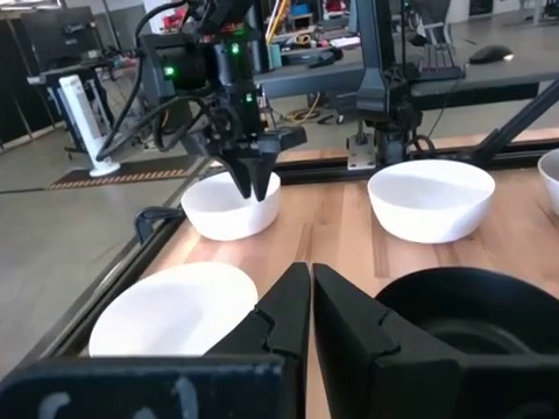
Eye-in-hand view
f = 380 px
Q1. So how far away from us is the spot at pixel 197,97 in this picture, in mm? Return JSON.
A1. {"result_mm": 424}

Q2. Could you tell me how far apart the spot at pixel 197,97 and the spot at pixel 213,89 really are, in mm? Return JSON.
A2. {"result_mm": 25}

Q3. From where the camera stands, is the spot at pixel 97,247 or the spot at pixel 101,217 closer? Return JSON.
A3. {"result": "spot at pixel 97,247"}

Q4. How far is the spot at pixel 126,212 from where the picture was taken, in mm? Return JSON.
A4. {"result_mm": 2689}

Q5. What's the front-to-back distance from the spot at pixel 213,89 to the spot at pixel 538,204, relative to the camera, in mm? Return JSON.
A5. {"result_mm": 76}

Q6. Camera distance of the spot at pixel 167,378, in mm? Return JSON.
A6. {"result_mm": 34}

